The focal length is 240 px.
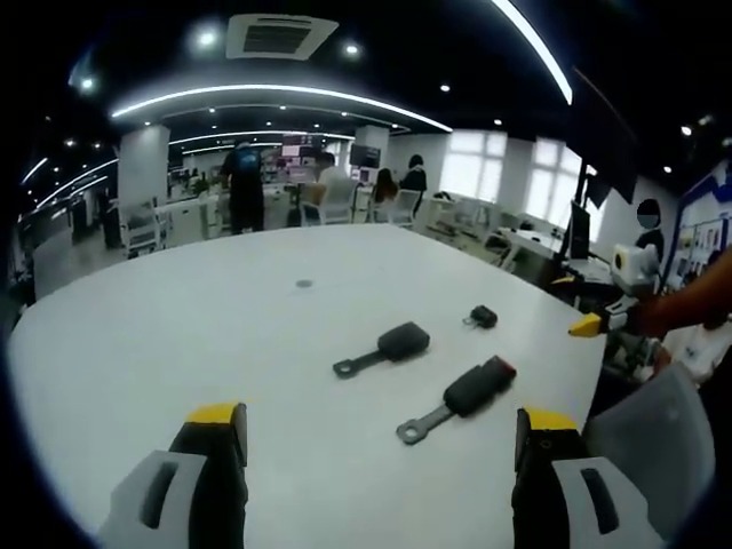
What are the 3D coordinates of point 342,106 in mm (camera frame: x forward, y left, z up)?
(4087, 730, 4167)

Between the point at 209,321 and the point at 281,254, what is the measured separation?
394mm

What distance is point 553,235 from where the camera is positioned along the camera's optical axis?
2872 millimetres

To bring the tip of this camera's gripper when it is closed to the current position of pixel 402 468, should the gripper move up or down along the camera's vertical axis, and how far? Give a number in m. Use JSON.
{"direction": "down", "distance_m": 0.118}

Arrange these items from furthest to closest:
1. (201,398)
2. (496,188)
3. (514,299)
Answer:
1. (496,188)
2. (514,299)
3. (201,398)

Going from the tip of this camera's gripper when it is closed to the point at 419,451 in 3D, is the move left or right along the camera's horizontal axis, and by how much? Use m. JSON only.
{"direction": "right", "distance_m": 0.044}

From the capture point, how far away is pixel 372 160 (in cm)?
383.7

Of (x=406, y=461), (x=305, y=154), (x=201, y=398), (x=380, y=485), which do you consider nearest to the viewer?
(x=380, y=485)

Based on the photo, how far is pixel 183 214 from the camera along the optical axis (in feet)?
7.051

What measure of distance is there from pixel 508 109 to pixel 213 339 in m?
4.756

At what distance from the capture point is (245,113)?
3750 mm

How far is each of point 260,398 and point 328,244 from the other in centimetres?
67.4

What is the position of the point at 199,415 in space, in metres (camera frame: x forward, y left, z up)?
(0.072, 0.073, -0.049)

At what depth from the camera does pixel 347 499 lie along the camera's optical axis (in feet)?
0.555

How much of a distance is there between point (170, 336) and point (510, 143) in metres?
5.118

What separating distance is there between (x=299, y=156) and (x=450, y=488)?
3.948 metres

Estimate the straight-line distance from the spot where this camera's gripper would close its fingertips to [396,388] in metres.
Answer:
0.205

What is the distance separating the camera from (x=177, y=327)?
345 mm

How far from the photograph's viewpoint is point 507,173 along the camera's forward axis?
360.2cm

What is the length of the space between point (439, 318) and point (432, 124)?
5.339 m

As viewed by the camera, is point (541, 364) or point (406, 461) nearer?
point (406, 461)

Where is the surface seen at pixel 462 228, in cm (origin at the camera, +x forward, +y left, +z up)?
(400.5, -154.2, 122.6)

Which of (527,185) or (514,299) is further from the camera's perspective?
(527,185)

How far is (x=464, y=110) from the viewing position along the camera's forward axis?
3.367 m

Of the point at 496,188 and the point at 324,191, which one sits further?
the point at 496,188

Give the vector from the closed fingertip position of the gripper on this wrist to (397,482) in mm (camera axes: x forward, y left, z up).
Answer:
(74, -18, -125)

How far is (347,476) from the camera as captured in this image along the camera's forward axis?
192 millimetres
